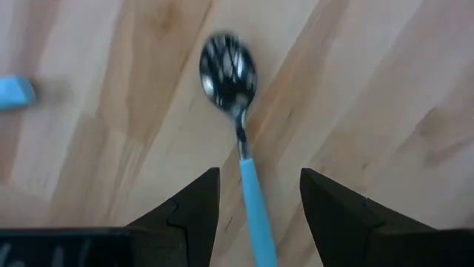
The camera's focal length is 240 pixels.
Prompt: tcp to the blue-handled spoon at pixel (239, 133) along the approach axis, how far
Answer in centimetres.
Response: 3.2 centimetres

